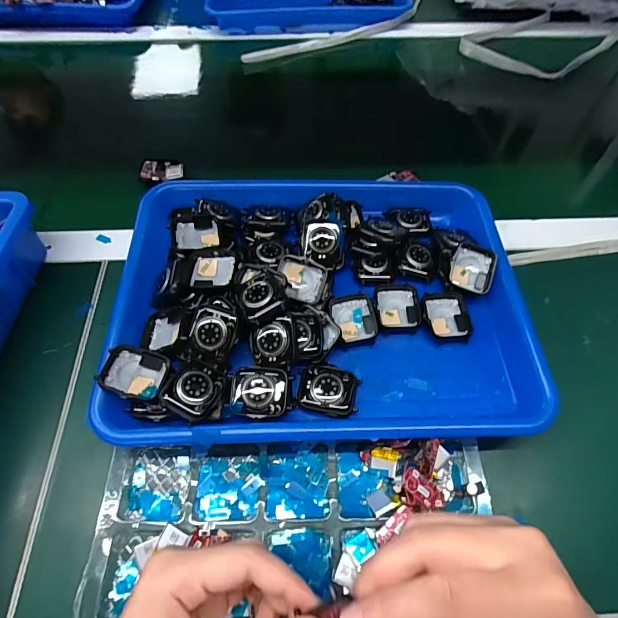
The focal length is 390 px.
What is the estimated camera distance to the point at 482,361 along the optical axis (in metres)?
0.32

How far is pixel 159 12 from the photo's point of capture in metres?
0.66

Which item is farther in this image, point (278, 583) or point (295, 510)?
point (295, 510)

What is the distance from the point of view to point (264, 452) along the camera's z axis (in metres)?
0.28

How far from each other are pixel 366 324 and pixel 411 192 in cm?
17.0

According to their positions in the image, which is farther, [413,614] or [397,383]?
[397,383]

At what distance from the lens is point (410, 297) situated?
1.106ft

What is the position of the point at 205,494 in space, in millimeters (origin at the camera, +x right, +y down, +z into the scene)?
(-72, 129, 274)

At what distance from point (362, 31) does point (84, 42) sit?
0.44m

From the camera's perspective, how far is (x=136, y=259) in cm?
33.3

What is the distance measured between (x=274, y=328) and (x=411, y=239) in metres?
0.16

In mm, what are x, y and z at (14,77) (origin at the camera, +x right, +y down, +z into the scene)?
(-879, -691, 1178)

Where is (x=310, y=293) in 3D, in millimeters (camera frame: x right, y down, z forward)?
(1, -13, 335)

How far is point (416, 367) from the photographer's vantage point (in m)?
0.31

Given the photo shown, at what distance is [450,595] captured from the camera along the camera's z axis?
0.15 m

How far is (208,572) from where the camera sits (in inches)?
6.94

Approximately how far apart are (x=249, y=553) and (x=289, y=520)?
90 millimetres

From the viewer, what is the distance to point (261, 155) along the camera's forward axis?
4.030ft

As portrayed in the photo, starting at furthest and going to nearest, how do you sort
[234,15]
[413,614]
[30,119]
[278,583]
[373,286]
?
[30,119], [234,15], [373,286], [278,583], [413,614]

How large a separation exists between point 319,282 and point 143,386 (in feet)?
0.52

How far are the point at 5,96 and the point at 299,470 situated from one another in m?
1.52

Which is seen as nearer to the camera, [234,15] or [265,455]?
[265,455]

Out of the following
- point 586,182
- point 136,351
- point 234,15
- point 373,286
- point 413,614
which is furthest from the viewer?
point 586,182
